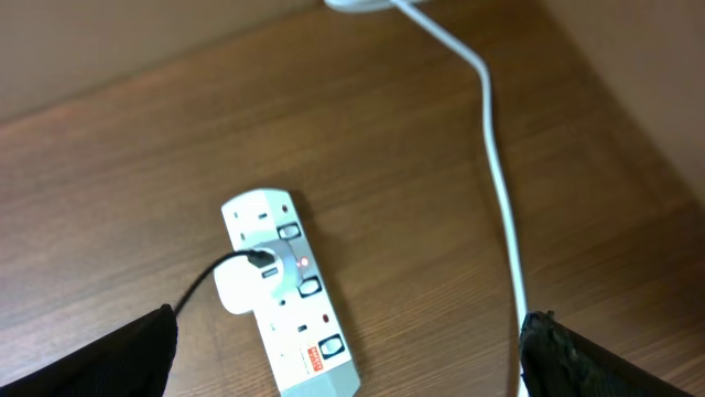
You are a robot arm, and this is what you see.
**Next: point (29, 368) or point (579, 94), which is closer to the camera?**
point (29, 368)

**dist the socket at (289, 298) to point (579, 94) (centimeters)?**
~38.1cm

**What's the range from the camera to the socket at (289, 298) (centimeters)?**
~31.3cm

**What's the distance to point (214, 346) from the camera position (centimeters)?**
~32.5cm

